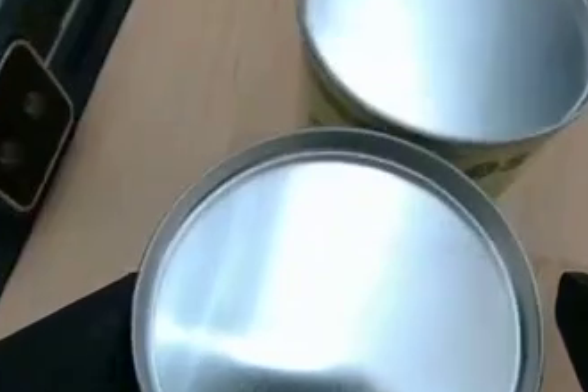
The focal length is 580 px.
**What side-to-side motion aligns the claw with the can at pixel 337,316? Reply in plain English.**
The side offset from the fingertips to the can at pixel 337,316 works out to 0.6 cm left.

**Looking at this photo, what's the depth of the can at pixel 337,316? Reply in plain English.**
The distance between the lens and the can at pixel 337,316 is 9.1 cm.

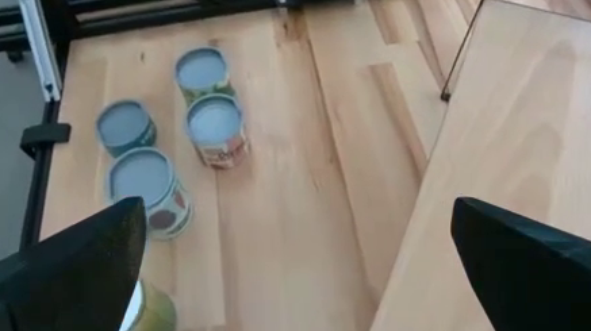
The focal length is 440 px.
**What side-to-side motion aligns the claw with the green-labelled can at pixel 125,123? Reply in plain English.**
The side offset from the fingertips to the green-labelled can at pixel 125,123 works out to 17.3 cm left.

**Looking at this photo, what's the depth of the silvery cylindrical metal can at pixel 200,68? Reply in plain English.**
The distance between the lens and the silvery cylindrical metal can at pixel 200,68 is 50.7 cm.

